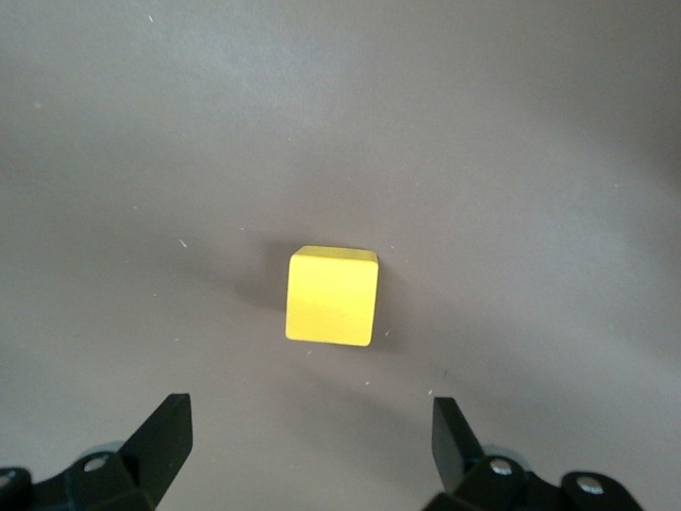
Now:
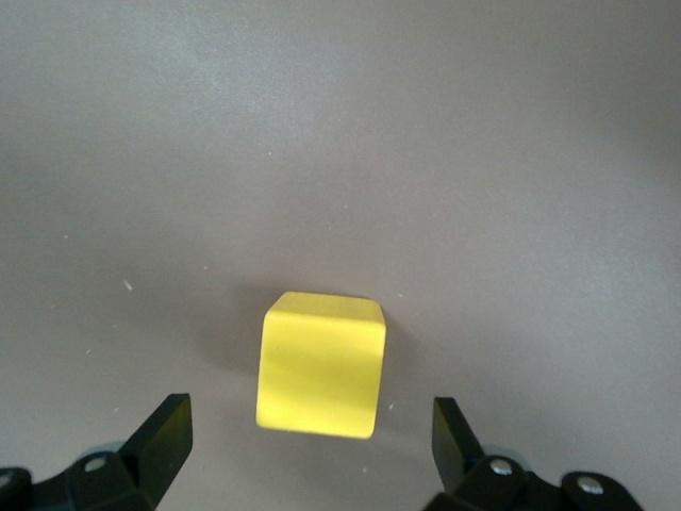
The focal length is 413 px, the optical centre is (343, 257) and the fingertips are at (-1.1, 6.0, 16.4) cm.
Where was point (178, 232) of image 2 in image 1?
[220, 202]
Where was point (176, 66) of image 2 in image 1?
[216, 72]
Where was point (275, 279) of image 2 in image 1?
[295, 236]
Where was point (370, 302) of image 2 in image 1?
[369, 252]
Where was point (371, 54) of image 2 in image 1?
[366, 59]
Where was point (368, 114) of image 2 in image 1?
[365, 106]
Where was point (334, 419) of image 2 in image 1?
[341, 332]
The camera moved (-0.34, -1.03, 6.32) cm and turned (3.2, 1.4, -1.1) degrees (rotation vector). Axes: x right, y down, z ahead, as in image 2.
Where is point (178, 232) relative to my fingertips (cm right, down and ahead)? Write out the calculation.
In image 1: (220, 202)
Lens distortion: small
Without the rotation = (220, 202) rotated by (-3.2, -1.4, 1.1) degrees = (211, 223)
Shift in x = 211 - 178 = 33 px
Pixels from centre = 211 - 343 = -132 px
Depth = (focal length * move right - pixels from centre * move ahead) / shift = (413 * (-0.34) - (-132) * 6.32) / 33 = (-140.42 - (-834.24)) / 33 = 693.82 / 33 = 21.0 cm
Right of the camera = (x - centre x) * depth / focal length = (178 - 343) * 21.0 / 413 = -8.4 cm
Down from the camera = (y - centre y) * depth / focal length = (232 - 257) * 21.0 / 413 = -1.3 cm
Offset = (right, down, depth) - fingertips = (-8.4, -1.3, 21.0) - (-1.1, 6.0, 16.4) = (-7.3, -7.3, 4.6) cm
Would closing now pinch that exact spot? no
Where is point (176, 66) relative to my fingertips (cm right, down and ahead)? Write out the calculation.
In image 1: (216, 72)
Lens distortion: small
Without the rotation = (216, 72) rotated by (-3.2, -1.4, 1.1) degrees = (211, 95)
Shift in x = 211 - 176 = 35 px
Pixels from centre = 211 - 343 = -132 px
Depth = (focal length * move right - pixels from centre * move ahead) / shift = (413 * (-0.34) - (-132) * 6.32) / 35 = (-140.42 - (-834.24)) / 35 = 693.82 / 35 = 19.8 cm
Right of the camera = (x - centre x) * depth / focal length = (176 - 343) * 19.8 / 413 = -8.0 cm
Down from the camera = (y - centre y) * depth / focal length = (66 - 257) * 19.8 / 413 = -9.2 cm
Offset = (right, down, depth) - fingertips = (-8.0, -9.2, 19.8) - (-1.1, 6.0, 16.4) = (-6.9, -15.2, 3.4) cm
Would closing now pinch that exact spot? no
